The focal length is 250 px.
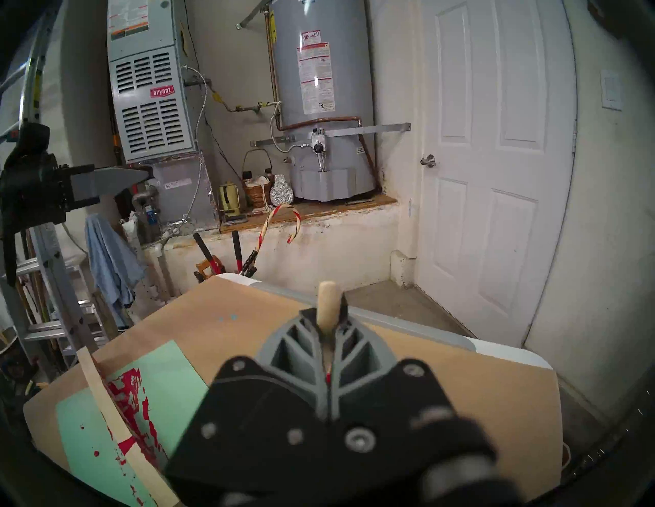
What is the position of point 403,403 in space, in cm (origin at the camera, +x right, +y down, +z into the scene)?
(2.1, 4.2, 6.3)

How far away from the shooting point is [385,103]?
59.65 inches

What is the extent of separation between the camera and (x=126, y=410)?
255 millimetres

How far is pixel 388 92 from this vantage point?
146.0 centimetres

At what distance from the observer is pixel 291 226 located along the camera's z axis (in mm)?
1467

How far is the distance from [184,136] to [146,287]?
0.848 meters

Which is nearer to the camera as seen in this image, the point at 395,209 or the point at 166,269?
the point at 166,269

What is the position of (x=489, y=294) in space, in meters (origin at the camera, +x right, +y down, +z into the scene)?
(0.785, 0.221, 1.108)

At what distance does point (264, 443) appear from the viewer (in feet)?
0.171

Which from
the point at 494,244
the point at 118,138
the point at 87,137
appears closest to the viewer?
the point at 494,244

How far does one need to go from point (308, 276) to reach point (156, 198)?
103.2 cm

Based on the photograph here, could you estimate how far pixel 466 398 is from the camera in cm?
25.7

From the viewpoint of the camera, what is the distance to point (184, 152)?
1.176 metres

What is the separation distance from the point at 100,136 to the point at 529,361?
207.0 centimetres

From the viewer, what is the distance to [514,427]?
0.697ft

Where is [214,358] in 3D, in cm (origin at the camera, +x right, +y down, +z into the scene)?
(-16.0, 16.0, 34.2)

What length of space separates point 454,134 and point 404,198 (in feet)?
1.770

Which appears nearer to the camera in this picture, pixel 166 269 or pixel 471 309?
pixel 471 309

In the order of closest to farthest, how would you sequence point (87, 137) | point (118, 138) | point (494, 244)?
point (494, 244) < point (87, 137) < point (118, 138)

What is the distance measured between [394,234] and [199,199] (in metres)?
1.277

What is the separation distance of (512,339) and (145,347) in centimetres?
132.2

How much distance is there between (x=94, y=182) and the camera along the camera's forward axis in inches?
7.93

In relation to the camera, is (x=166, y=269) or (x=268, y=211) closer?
(x=166, y=269)
